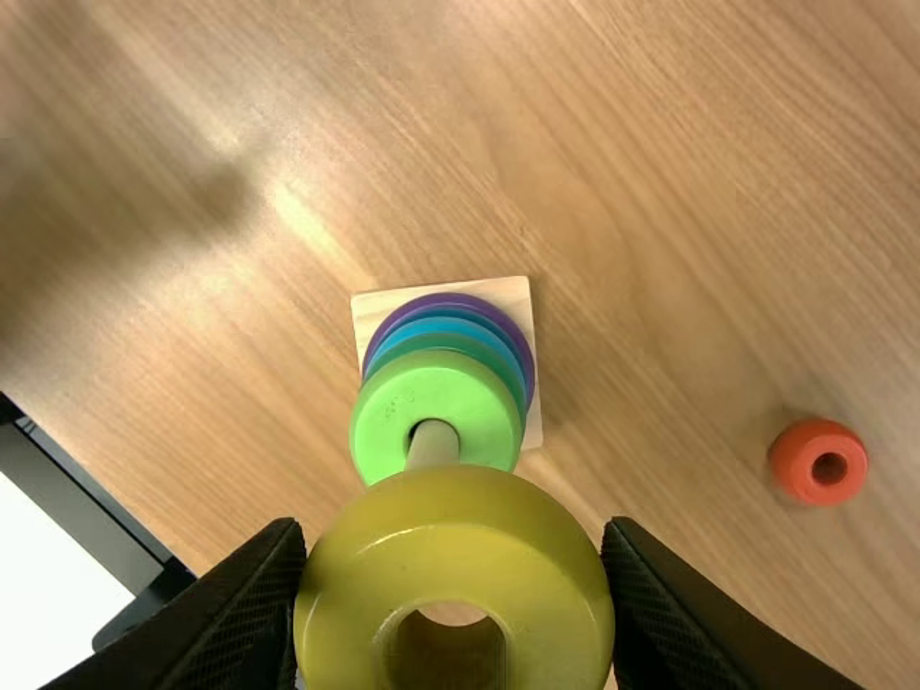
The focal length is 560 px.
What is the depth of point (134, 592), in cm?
31.6
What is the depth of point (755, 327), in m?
0.278
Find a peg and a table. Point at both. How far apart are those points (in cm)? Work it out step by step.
Peg: pixel (431, 446), depth ~ 15.1 cm
Table: pixel (661, 216), depth ~ 26.9 cm
Offset across the image ~ 14.0 cm
Depth offset = 26.9 - 15.1 = 11.8 cm
Straight-line distance = sqrt(offset across the image**2 + depth offset**2) = sqrt(14.0**2 + 11.8**2) = 18.3 cm
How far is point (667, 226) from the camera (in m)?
0.270
